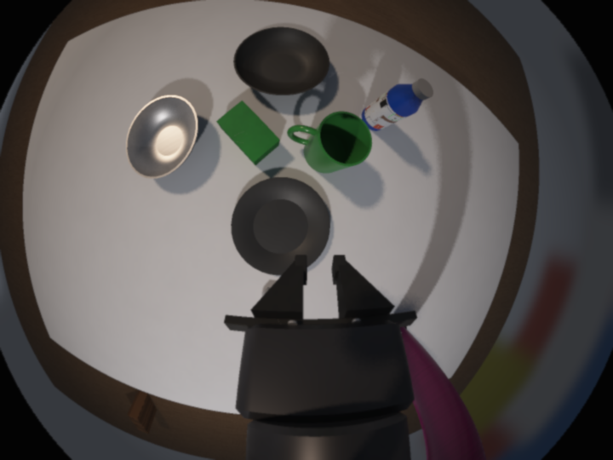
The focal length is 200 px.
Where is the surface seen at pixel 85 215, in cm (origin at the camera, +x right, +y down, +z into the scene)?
(-49.3, -3.3, 26.1)

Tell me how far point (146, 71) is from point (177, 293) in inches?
18.63

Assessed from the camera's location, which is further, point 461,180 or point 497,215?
point 497,215

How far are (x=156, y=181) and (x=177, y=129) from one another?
0.333 ft

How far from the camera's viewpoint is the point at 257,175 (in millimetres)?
331

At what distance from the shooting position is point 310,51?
0.286m

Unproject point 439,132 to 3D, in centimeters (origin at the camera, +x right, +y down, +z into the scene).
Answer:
(32.5, -23.8, 38.5)

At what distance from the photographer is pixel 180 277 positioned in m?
0.332

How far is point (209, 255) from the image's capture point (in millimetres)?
338

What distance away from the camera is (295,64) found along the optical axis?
0.299m

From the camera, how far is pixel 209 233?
331mm

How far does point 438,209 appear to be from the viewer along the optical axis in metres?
0.416

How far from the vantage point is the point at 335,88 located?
1.068ft

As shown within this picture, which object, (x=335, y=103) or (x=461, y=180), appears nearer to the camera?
(x=335, y=103)

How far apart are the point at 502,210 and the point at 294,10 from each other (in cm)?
87.5

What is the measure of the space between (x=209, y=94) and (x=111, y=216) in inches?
12.35

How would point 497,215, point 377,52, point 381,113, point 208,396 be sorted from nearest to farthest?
point 381,113 → point 377,52 → point 208,396 → point 497,215
